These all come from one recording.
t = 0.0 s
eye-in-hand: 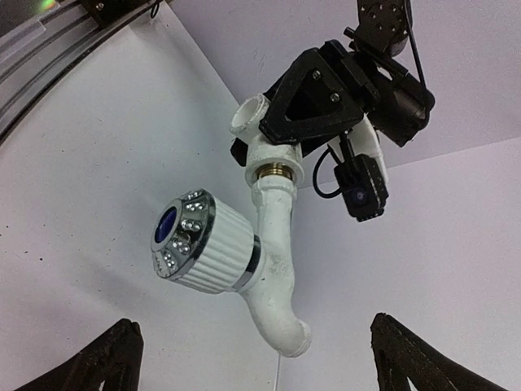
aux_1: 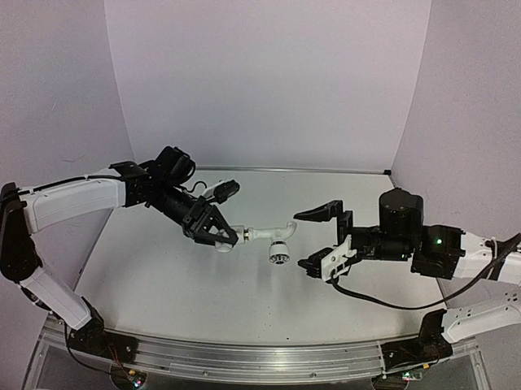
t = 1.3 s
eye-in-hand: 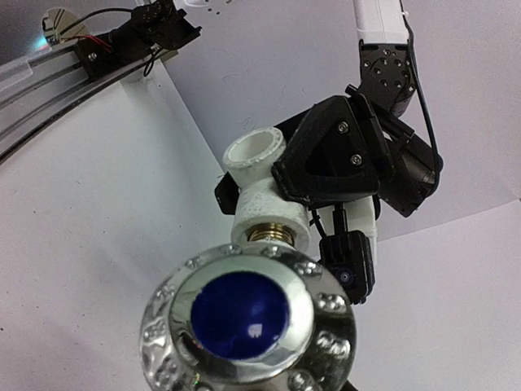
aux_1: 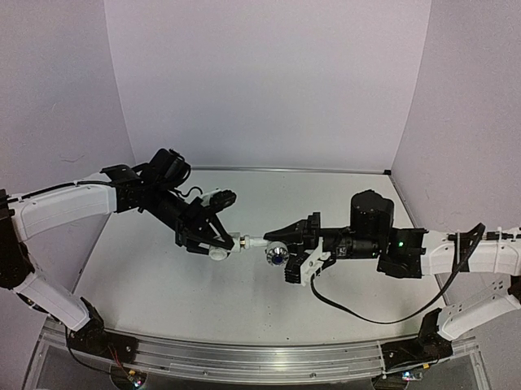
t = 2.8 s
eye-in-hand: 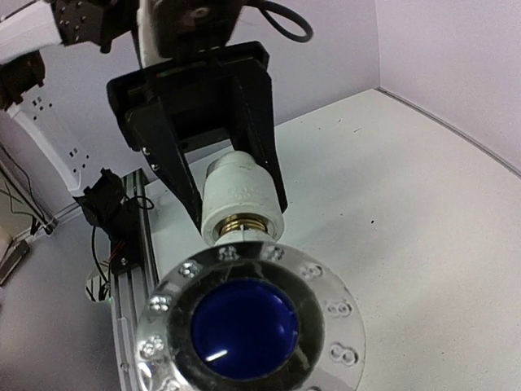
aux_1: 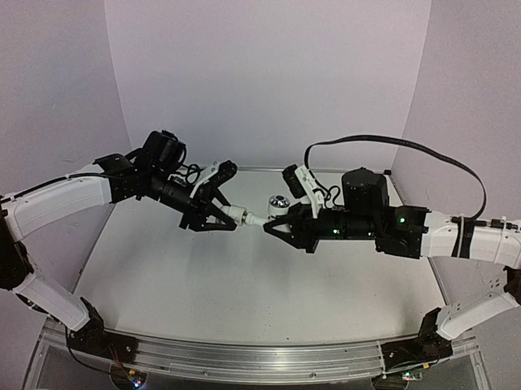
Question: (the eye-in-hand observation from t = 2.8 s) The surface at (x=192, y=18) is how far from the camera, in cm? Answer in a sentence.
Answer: From the look of it, the surface at (x=192, y=18) is 9.0 centimeters from the camera.

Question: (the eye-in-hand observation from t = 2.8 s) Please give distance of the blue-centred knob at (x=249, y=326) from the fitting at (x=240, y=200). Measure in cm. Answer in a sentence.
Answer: The distance from the blue-centred knob at (x=249, y=326) to the fitting at (x=240, y=200) is 5.7 centimeters.

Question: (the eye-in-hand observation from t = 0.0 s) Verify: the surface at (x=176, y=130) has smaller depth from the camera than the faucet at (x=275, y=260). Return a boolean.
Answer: false

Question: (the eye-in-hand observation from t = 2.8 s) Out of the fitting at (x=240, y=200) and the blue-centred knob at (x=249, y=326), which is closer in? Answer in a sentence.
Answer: Of the fitting at (x=240, y=200) and the blue-centred knob at (x=249, y=326), the lower depth value goes to the blue-centred knob.

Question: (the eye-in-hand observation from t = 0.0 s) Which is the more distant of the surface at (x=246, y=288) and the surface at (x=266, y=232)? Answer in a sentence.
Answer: Checking the surface at (x=246, y=288) against the surface at (x=266, y=232), the farther from the camera turns out to be the surface at (x=266, y=232).

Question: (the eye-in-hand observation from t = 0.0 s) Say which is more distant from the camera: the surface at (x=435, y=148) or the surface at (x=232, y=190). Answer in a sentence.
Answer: Depth comparison of the surface at (x=435, y=148) and the surface at (x=232, y=190): the farther is the surface at (x=435, y=148).

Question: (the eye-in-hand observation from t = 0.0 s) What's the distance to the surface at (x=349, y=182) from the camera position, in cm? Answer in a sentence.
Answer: Seen from the camera, the surface at (x=349, y=182) lies at a depth of 22.8 centimeters.

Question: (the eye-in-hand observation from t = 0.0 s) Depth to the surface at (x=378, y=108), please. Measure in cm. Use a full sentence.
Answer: The camera's distance to the surface at (x=378, y=108) comes out to 26.0 centimeters.

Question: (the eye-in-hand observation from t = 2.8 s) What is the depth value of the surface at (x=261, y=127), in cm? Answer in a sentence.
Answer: The surface at (x=261, y=127) lies at roughly 15.0 centimeters from the camera.

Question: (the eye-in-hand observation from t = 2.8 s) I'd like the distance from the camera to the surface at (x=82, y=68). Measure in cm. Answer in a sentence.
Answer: Measured from the camera, the surface at (x=82, y=68) is 47.2 centimeters away.

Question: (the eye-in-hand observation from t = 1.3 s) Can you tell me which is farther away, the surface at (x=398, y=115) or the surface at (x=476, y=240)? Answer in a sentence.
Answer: Between the surface at (x=398, y=115) and the surface at (x=476, y=240), the greater distance from the camera belongs to the surface at (x=476, y=240).

